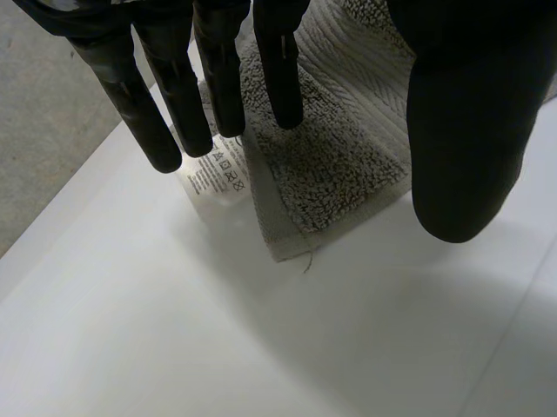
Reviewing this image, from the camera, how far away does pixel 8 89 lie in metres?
0.425

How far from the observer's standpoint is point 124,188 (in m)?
0.324

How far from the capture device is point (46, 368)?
21.7cm

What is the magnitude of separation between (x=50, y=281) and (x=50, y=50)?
318 mm

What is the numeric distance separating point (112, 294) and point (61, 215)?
0.243m

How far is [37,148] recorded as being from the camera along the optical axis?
458 mm

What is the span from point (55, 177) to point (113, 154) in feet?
0.417

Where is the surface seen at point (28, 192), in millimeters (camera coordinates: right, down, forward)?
(-344, -26, 464)

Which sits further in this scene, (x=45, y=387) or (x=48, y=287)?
(x=48, y=287)

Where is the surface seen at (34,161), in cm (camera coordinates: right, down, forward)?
(-33.3, -6.8, 46.0)

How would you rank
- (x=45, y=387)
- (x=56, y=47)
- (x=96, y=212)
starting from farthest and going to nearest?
(x=56, y=47) > (x=96, y=212) > (x=45, y=387)

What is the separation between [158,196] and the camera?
10.48 inches

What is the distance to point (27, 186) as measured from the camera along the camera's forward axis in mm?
462

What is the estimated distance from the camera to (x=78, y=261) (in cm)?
28.9

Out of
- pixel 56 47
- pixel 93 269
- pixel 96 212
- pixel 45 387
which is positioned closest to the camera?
pixel 45 387

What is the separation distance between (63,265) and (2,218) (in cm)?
23.8

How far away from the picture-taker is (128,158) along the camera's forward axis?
0.371m

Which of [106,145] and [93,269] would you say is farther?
[106,145]

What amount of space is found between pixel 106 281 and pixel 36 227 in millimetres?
294

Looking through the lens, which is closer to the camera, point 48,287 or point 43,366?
point 43,366

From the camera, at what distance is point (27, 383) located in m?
0.220

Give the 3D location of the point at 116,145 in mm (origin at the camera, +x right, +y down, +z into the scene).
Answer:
(-212, -86, 442)

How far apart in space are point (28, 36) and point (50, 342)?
1.296 ft
